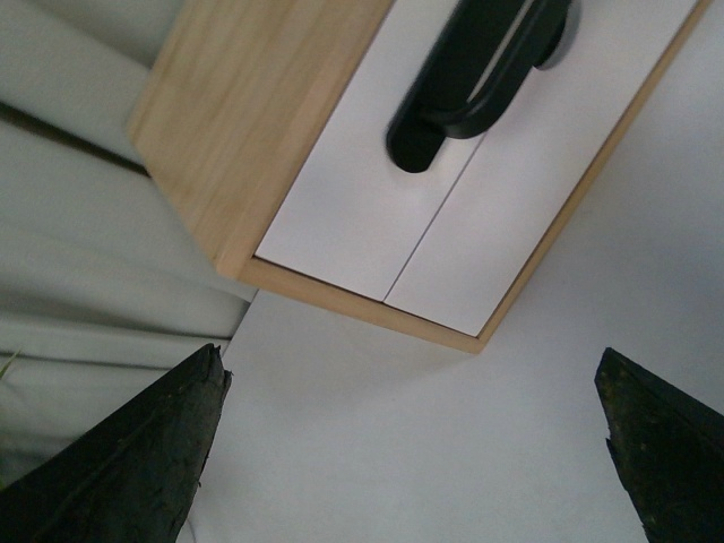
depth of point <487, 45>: 0.184 m.
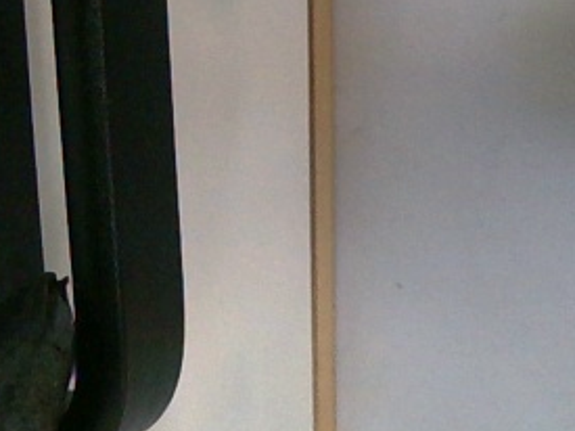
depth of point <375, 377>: 0.270 m.
